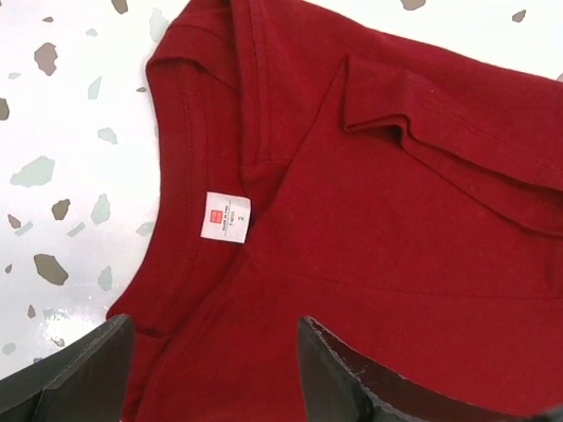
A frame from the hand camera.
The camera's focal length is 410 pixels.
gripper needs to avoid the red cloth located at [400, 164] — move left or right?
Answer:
Left.
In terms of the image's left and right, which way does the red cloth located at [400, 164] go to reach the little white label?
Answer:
Left.
